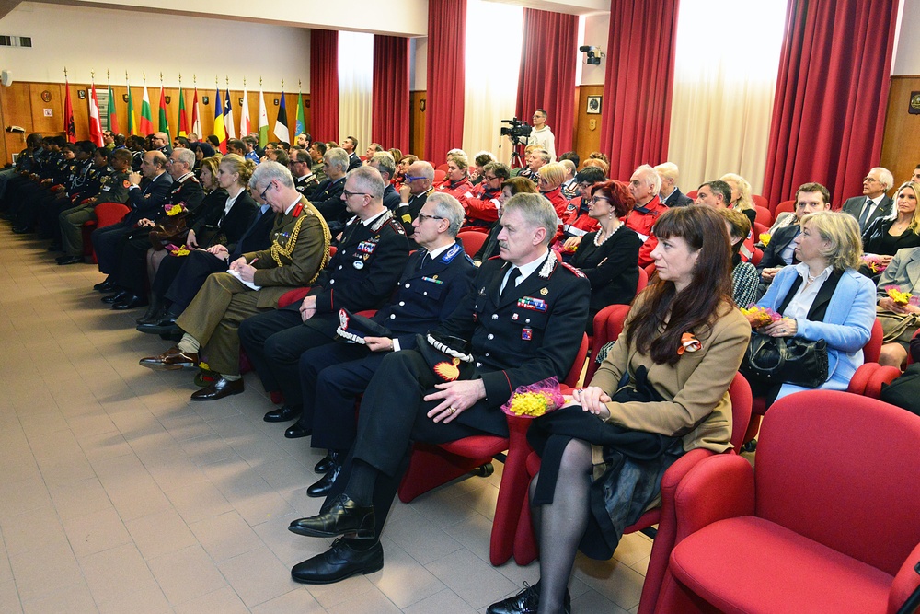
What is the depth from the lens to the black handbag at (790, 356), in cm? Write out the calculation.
Opposite edges: (741, 360), (829, 370)
Actual span across the line of sight ~ 34.7 cm
Span in the image = sqrt((829 - 741)**2 + (370 - 360)**2) = 89 px
Focal length ~ 700 px
Depth = focal length * actual span / span in the image = 700 * 34.7 / 89 = 272.9 cm
